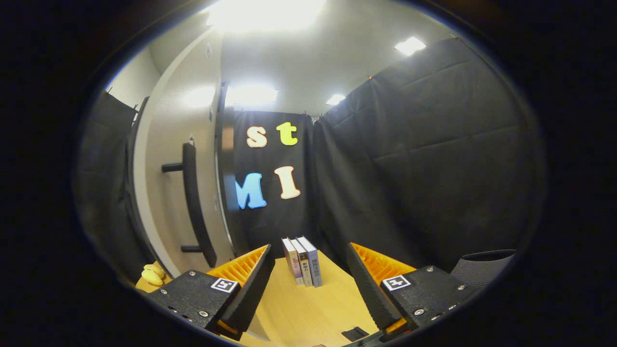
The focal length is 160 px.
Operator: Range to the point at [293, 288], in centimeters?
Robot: roughly 52.7 centimeters
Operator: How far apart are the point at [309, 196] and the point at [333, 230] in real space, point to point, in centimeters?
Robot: roughly 40.8 centimeters
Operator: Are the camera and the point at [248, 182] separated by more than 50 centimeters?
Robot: yes
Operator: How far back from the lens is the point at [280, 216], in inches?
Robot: roughly 48.2 inches
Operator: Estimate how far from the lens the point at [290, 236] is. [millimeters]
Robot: roughly 1190 millimeters
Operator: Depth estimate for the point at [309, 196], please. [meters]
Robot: roughly 1.367 meters
